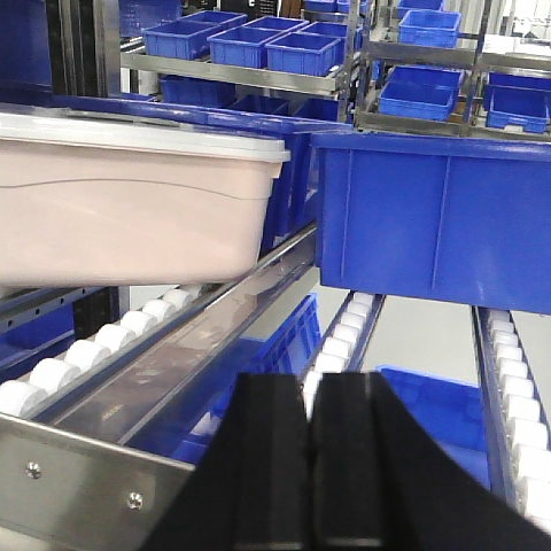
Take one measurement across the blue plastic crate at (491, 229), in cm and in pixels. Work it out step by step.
Real span ≈ 17.7 cm
Endpoints: (487, 305), (497, 141)
Span in the image = sqrt((497 - 487)^2 + (305 - 141)^2) = 164 px
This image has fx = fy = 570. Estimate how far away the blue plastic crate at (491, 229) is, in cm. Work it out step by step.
Distance = focal length * real span / span in the image = 570 * 17.7 / 164 = 61.5 cm
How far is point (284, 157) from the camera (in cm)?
55.6
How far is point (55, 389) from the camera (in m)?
0.387
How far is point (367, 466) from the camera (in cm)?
8.7
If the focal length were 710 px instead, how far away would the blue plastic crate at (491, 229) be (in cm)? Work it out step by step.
Distance = focal length * real span / span in the image = 710 * 17.7 / 164 = 76.6 cm
